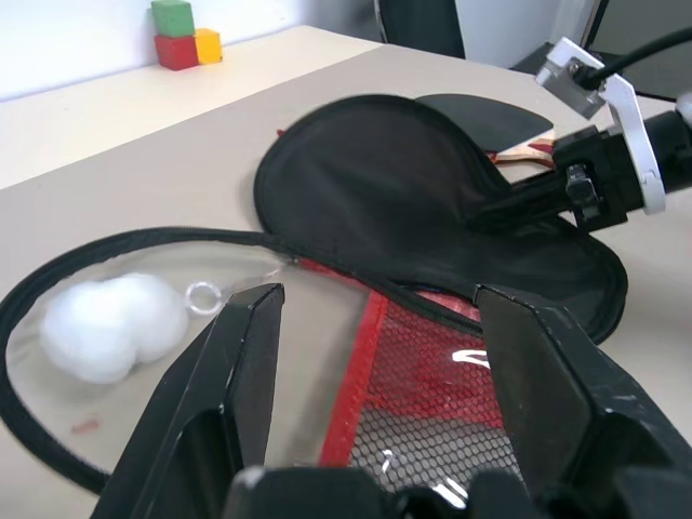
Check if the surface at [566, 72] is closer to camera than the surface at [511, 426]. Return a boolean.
False
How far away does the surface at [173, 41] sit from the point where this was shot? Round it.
Around 0.54 m.
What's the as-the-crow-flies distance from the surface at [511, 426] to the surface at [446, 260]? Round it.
Around 0.21 m.
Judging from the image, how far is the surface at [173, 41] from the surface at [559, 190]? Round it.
Around 0.51 m.
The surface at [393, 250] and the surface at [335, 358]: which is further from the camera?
The surface at [393, 250].
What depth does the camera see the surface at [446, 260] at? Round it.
Around 0.29 m.
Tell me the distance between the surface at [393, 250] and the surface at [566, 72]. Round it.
Around 0.15 m.
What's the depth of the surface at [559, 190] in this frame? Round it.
Around 0.26 m.
